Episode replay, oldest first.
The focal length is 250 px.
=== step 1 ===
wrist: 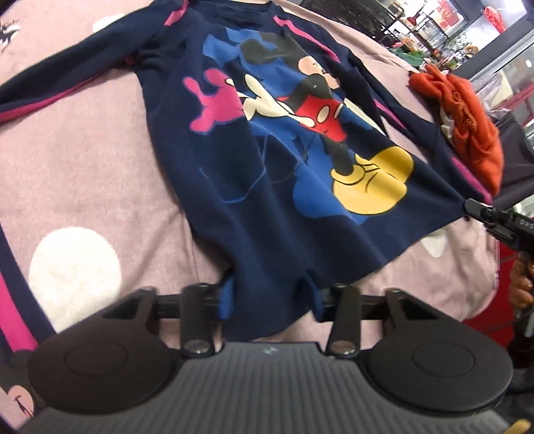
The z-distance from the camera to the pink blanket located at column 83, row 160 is 14 cm.
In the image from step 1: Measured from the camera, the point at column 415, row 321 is 6 cm away.
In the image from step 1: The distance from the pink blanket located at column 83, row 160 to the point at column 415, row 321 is 21 cm.
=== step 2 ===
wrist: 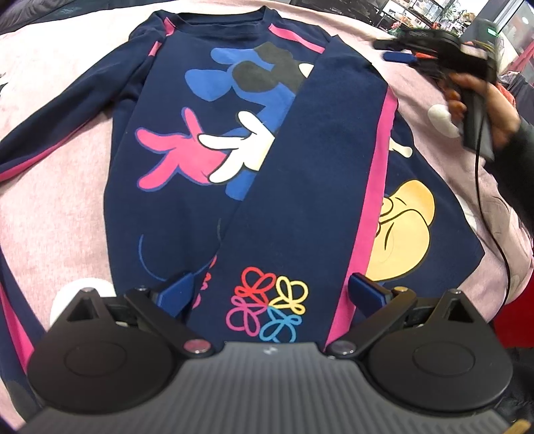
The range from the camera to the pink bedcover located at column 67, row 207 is 14 cm.
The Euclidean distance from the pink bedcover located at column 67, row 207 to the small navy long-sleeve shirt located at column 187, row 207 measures 10 cm.
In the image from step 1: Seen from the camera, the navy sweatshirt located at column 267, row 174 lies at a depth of 18 cm.
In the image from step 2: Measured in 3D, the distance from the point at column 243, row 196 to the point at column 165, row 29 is 30 cm.
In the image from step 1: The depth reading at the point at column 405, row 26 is 265 cm.
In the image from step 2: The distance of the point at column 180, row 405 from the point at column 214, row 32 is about 40 cm.
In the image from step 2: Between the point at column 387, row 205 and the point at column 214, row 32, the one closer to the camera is the point at column 387, row 205.
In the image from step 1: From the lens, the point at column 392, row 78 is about 41 cm away.
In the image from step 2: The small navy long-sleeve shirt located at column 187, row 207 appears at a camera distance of 16 cm.
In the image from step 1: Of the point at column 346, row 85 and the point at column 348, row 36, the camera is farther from the point at column 348, row 36.
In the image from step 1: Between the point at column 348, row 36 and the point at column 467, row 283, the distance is 55 cm.
